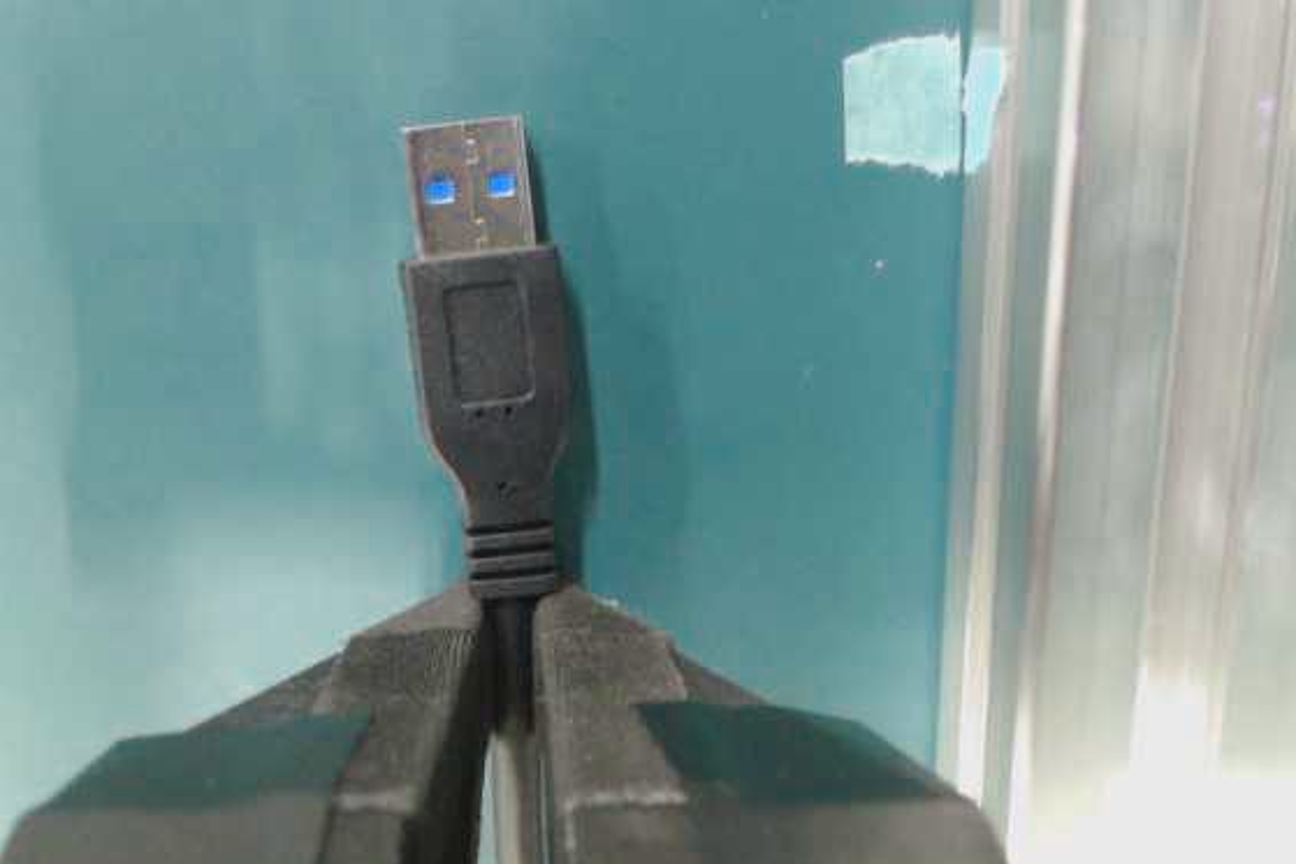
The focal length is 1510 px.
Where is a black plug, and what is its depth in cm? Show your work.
Pixel: (485, 288)
Edges: (417, 368), (566, 350)
Span in the image = sqrt((566 - 417)**2 + (368 - 350)**2) = 150 px
Real span ~ 1.5 cm
Distance from the camera = focal length * real span / span in the image = 1510 * 1.5 / 150 = 15.1 cm
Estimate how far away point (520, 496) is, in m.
0.15
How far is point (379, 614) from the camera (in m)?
0.16
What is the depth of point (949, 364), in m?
0.15
